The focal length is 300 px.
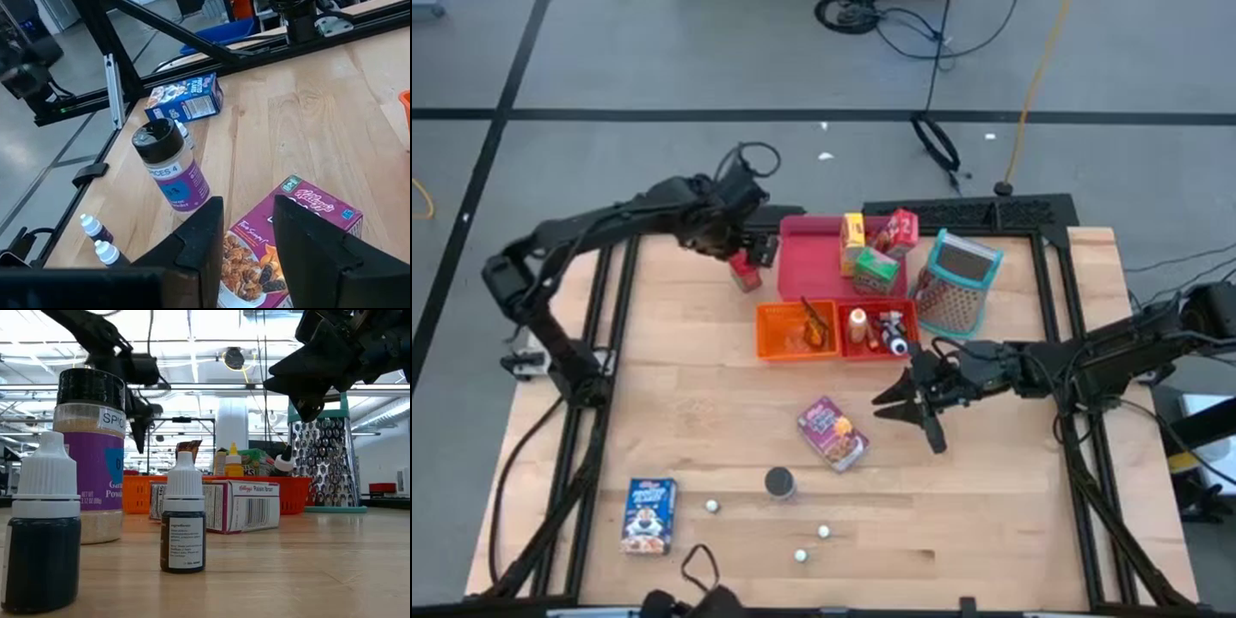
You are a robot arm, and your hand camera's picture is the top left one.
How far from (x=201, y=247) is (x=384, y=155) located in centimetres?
30.2

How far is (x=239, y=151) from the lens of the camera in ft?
1.296

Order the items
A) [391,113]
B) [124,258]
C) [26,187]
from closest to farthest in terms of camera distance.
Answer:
[124,258] < [391,113] < [26,187]

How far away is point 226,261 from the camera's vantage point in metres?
0.227

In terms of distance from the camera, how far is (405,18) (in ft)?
1.583

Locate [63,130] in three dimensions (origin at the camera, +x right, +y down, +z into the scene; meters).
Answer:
(-1.325, -0.220, 2.834)

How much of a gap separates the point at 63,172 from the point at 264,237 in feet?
7.429

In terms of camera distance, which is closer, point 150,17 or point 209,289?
point 209,289

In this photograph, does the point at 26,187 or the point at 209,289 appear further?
the point at 26,187

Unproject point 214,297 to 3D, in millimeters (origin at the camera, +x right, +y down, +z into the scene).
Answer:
(2, 38, 78)

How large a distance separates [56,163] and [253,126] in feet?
7.540

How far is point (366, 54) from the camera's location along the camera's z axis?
468 mm

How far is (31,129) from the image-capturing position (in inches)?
123.68

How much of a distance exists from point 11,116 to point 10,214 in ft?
7.042

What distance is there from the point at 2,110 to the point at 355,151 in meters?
4.697

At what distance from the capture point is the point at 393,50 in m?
0.445

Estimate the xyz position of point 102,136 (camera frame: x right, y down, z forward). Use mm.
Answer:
(-834, -139, 2471)

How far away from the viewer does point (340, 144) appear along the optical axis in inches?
13.29

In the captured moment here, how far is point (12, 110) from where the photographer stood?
3.866m

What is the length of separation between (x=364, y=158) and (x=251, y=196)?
0.126 metres

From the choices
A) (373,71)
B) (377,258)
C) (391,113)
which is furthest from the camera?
(373,71)

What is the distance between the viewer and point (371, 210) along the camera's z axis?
0.857 ft

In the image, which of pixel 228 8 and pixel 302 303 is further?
pixel 228 8
